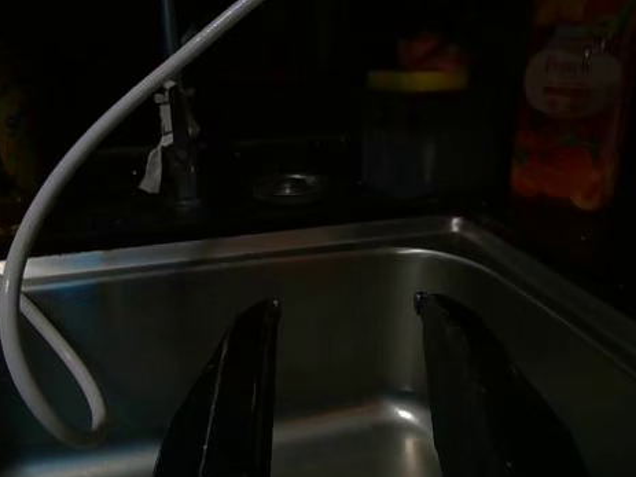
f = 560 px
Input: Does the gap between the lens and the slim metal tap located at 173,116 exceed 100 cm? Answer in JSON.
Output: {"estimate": false}
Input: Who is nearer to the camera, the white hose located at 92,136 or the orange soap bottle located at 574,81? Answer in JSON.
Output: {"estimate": "white hose"}
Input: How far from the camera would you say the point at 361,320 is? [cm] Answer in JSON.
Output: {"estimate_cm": 54.2}
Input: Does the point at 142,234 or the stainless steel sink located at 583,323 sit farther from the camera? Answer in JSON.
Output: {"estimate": "point at 142,234"}
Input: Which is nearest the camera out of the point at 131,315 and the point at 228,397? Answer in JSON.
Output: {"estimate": "point at 228,397"}
